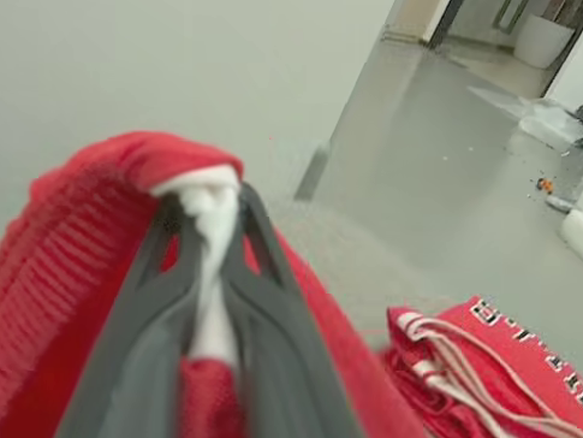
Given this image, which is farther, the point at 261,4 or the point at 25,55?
the point at 261,4

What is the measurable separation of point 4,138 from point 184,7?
29.4 centimetres

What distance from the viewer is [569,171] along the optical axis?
9.181 ft

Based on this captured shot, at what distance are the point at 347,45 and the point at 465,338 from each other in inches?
28.87

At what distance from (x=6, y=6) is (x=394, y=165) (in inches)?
66.09

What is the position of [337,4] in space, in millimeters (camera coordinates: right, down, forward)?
(75, -355, 969)

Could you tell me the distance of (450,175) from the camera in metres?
2.24

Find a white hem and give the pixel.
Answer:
(212, 194)

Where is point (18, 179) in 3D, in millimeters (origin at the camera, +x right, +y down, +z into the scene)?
(-360, -51, 733)

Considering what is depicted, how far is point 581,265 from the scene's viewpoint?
194.7 centimetres

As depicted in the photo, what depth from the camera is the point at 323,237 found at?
58.9 centimetres

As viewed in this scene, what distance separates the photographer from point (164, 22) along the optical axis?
2.455 ft

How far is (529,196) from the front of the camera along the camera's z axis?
2.34m

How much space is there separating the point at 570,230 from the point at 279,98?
1.35 meters

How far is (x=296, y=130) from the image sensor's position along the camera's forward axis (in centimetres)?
110.3

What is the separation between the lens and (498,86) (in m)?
3.95
